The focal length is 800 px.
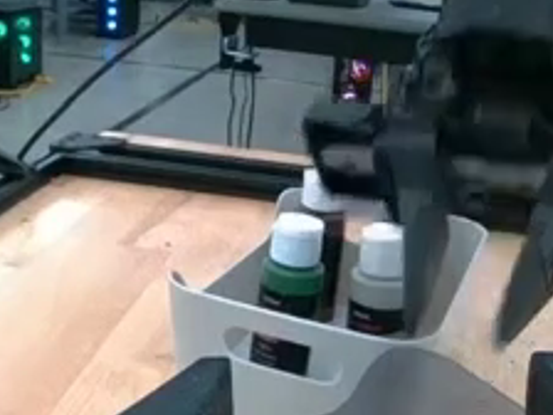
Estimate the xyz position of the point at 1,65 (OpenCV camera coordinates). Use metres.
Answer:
(-1.521, -0.781, 4.504)

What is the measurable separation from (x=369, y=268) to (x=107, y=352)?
0.172 metres

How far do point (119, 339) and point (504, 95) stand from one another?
11.15 inches

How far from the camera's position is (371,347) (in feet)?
1.127

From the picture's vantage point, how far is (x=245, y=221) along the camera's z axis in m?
0.713

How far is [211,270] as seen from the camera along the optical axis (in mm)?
606

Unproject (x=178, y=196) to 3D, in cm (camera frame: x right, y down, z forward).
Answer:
(-9.2, -1.0, 76.3)

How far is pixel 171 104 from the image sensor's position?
11.974 feet

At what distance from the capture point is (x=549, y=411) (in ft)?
0.314

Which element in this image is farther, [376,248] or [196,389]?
[376,248]

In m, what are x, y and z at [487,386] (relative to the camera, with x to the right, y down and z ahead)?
(0.086, 0.073, 0.322)

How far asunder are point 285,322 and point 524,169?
124mm

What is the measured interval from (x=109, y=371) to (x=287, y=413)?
14.1 centimetres

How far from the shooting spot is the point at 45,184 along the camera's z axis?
2.495 ft

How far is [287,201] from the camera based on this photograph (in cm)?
50.8

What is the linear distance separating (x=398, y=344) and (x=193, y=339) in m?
0.106

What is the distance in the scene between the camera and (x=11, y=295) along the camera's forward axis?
1.765 ft

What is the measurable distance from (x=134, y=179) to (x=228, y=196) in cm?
9.5

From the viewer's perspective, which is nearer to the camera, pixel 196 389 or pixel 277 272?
pixel 196 389

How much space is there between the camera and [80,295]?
547mm
